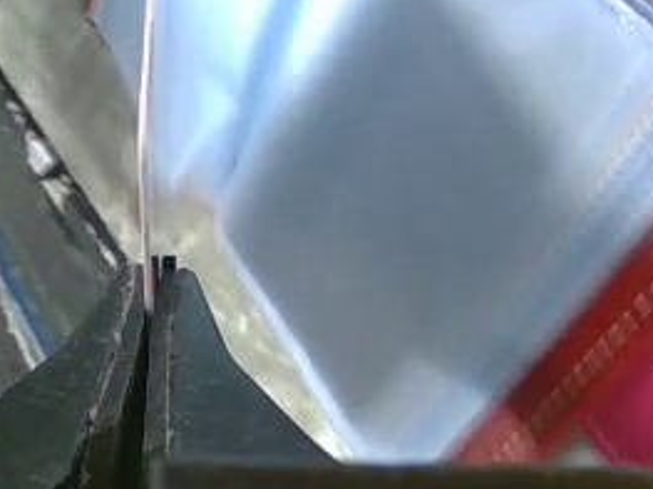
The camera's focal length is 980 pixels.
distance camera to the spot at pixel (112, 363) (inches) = 4.0
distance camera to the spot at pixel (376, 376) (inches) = 6.8
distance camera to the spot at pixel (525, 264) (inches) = 5.6
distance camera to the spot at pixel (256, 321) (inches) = 8.4
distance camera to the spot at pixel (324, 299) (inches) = 7.1
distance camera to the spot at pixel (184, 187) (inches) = 8.5
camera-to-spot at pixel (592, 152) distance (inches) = 5.1
